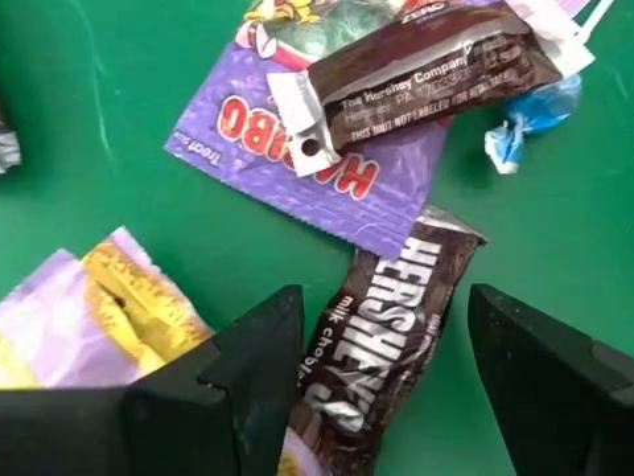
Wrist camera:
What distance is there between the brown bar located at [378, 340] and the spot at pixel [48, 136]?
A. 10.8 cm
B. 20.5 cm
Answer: A.
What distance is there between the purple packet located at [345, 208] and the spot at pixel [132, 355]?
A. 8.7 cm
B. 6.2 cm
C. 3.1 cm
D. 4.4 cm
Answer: B.
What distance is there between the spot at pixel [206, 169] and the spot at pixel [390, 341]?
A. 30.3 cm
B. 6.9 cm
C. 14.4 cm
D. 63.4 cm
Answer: B.
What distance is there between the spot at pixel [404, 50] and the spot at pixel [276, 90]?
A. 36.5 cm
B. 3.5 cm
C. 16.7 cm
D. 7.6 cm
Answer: B.
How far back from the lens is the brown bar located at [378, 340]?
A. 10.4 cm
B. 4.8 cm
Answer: A.
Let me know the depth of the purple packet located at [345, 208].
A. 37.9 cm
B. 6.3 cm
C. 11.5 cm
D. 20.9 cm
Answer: C.
